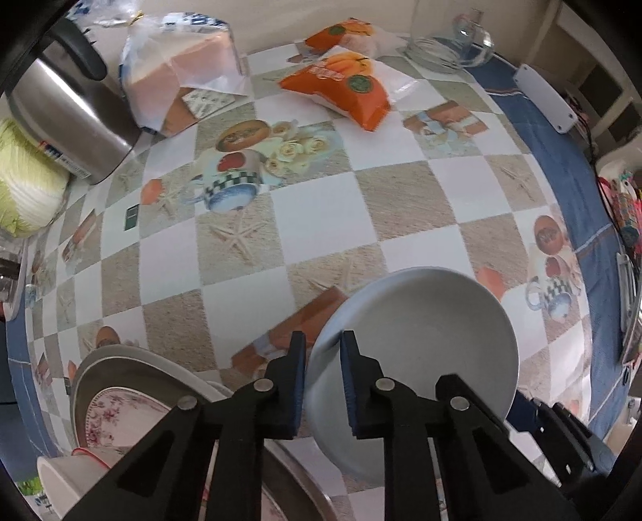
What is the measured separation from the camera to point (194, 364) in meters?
0.159

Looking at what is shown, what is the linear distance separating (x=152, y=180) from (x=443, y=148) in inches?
11.09

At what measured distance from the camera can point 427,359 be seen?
5.14 inches

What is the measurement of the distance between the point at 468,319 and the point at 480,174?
0.139 meters

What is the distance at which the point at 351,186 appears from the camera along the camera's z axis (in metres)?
0.176

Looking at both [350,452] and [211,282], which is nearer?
[350,452]

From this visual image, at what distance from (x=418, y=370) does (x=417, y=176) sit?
14.4 cm

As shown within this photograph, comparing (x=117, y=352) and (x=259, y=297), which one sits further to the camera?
(x=259, y=297)

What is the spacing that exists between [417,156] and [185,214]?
0.661ft

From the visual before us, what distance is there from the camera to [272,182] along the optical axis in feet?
0.595

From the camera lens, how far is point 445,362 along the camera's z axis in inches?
5.02

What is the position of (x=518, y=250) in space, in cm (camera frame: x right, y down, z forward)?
(16.8, -2.1, 15.8)

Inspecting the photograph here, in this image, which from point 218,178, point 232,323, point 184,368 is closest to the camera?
point 184,368

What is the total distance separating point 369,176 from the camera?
177 mm

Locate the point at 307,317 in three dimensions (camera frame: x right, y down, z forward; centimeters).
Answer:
(-0.8, 2.8, 16.1)

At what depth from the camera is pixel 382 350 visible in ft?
0.426

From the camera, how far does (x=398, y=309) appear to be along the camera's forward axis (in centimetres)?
12.5
